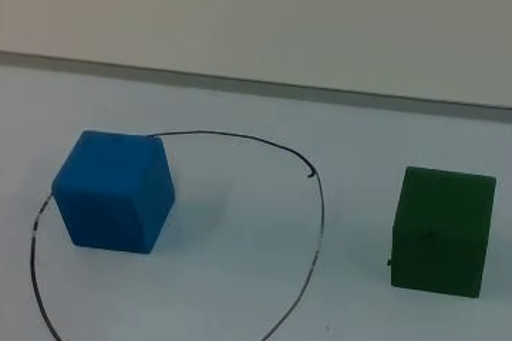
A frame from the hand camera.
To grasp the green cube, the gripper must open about 5 cm.
